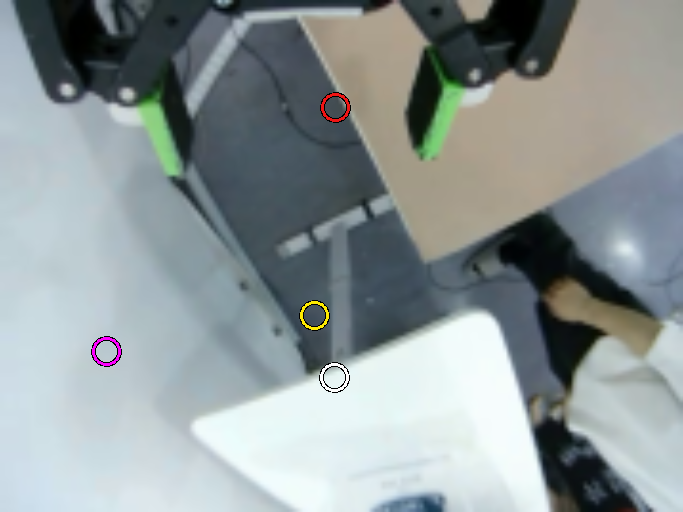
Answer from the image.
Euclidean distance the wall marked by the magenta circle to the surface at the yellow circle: 1.11 meters
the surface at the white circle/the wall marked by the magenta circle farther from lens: the wall marked by the magenta circle
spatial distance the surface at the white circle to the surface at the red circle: 0.98 meters
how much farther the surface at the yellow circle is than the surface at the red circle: 0.44 meters
